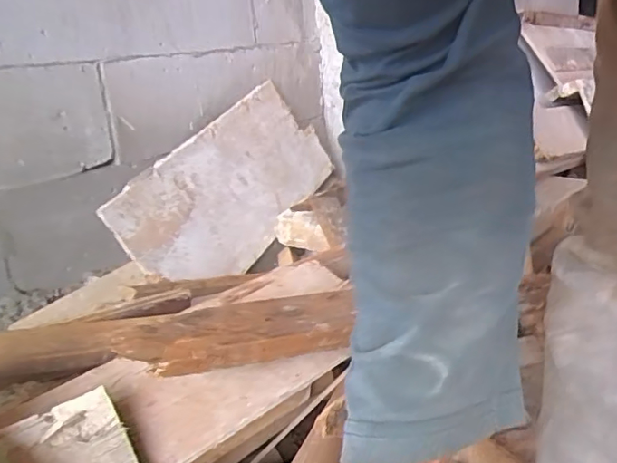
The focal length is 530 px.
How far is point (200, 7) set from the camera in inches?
45.10

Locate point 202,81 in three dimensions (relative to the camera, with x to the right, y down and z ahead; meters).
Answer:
(-0.232, -0.333, 1.180)

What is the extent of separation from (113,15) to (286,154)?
49.7cm

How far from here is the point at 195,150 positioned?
1.11 m

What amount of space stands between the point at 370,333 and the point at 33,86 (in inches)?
35.39

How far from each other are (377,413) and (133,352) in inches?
13.74

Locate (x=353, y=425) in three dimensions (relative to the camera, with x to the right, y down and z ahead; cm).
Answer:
(2.1, 8.6, 23.6)

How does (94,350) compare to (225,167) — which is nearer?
(94,350)

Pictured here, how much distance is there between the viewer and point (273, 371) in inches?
24.12

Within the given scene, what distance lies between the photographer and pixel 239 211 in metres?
1.19

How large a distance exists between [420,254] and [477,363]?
58 millimetres

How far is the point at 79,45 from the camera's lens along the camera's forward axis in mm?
979

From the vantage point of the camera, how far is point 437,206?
9.36 inches

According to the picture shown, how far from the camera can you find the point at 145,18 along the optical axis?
3.482 ft

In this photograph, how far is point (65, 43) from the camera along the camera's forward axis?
0.97m

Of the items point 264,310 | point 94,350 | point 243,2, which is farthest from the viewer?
point 243,2

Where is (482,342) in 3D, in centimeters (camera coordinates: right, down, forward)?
(8.1, 5.1, 24.0)

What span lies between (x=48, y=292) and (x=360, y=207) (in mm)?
881

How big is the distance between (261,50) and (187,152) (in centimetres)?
36.8

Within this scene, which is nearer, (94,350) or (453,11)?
(453,11)

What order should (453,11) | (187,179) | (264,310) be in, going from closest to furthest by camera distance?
(453,11)
(264,310)
(187,179)

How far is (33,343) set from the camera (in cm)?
69.3

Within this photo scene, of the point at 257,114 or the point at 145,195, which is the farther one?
the point at 257,114
